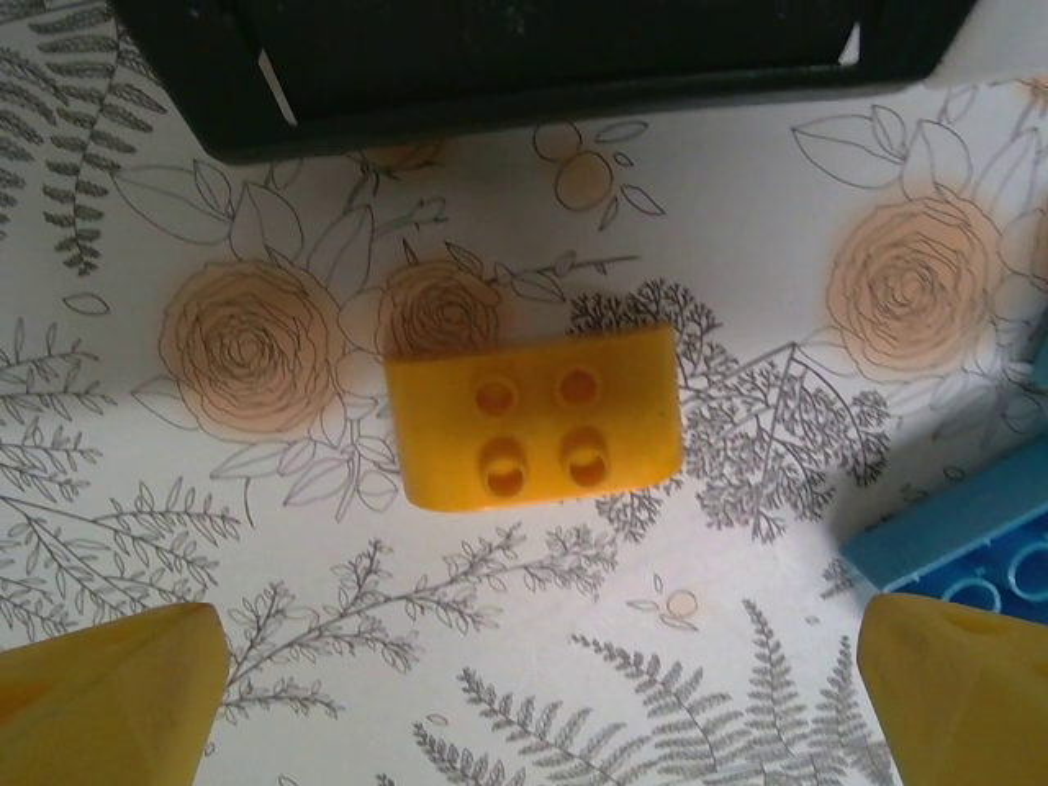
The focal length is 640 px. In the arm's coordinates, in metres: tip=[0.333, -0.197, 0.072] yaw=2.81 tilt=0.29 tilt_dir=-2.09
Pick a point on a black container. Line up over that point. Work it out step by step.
Black container: at (372, 72)
Spot straight below the gripper: (525, 500)
Offset right in the picture ~ -0.024 m
Offset up in the picture ~ 0.081 m
Picture right, in the arm's axes = (cos(yaw), sin(yaw)) = (cos(2.81), sin(2.81)) = (-0.946, 0.326)
Picture up, in the arm's axes = (-sin(yaw), cos(yaw)) = (-0.326, -0.946)
Move = offset right * picture right + offset up * picture up = -0.024 * (-0.946, 0.326) + 0.081 * (-0.326, -0.946) = (-0.004, -0.084) m
Target = tip + move = (0.333, -0.197) + (-0.004, -0.084) = (0.329, -0.281) m
Length of the move = sqrt((-0.004)**2 + (-0.084)**2) = 0.084 m
Already lined up (within 0.02 m)? 0.084 >= 0.02, so no
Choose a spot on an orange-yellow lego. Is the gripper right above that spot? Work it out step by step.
Orange-yellow lego: at (569, 418)
Spot straight below the gripper: (525, 500)
Offset right in the picture ~ 0.008 m
Offset up in the picture ~ 0.024 m
Picture right, in the arm's axes = (cos(yaw), sin(yaw)) = (cos(2.81), sin(2.81)) = (-0.946, 0.326)
Picture up, in the arm's axes = (-sin(yaw), cos(yaw)) = (-0.326, -0.946)
Move = offset right * picture right + offset up * picture up = 0.008 * (-0.946, 0.326) + 0.024 * (-0.326, -0.946) = (-0.015, -0.020) m
Target = tip + move = (0.333, -0.197) + (-0.015, -0.020) = (0.318, -0.217) m
Length of the move = sqrt((-0.015)**2 + (-0.020)**2) = 0.025 m
Lined up (within 0.02 m)? 0.025 >= 0.02, so no
